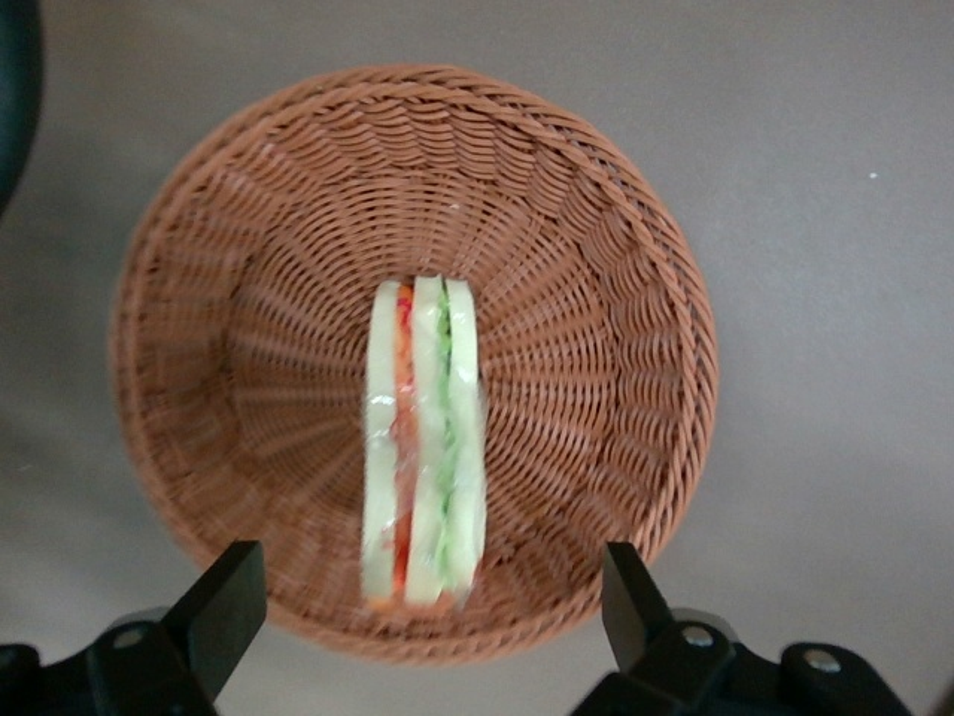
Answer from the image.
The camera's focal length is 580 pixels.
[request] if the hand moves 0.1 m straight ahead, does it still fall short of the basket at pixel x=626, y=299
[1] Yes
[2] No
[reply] [1]
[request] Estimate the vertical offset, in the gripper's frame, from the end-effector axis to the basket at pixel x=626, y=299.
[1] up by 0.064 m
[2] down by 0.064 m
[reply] [1]
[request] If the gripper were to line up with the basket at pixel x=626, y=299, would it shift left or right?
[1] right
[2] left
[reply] [1]
